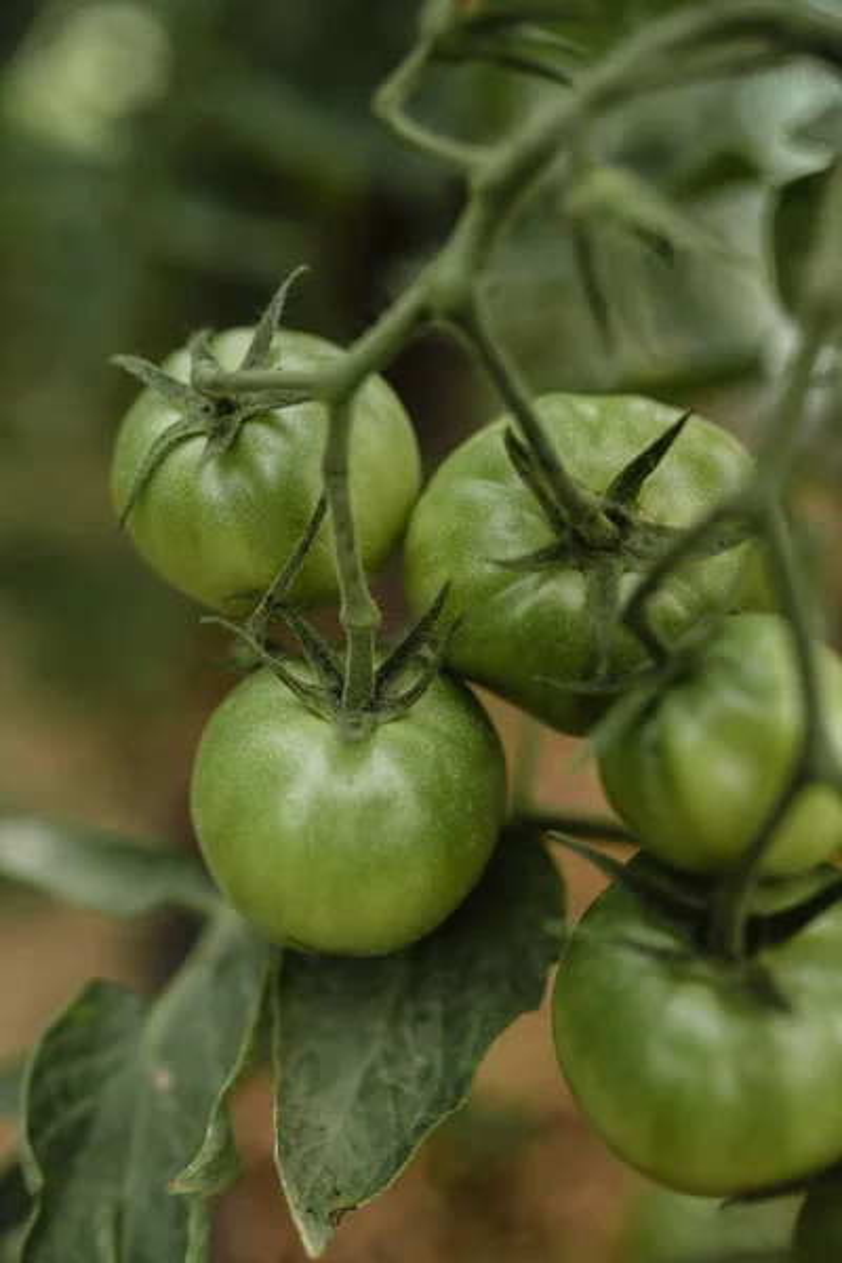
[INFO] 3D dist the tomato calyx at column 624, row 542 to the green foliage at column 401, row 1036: 4.0 inches
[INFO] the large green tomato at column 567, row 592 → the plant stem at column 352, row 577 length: 1.7 inches
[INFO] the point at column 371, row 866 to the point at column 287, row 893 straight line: 0.6 inches
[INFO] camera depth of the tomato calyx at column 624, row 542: 14.0 inches
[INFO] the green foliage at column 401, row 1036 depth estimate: 15.2 inches
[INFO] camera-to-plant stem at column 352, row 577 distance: 13.1 inches
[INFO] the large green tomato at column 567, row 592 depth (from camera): 14.1 inches
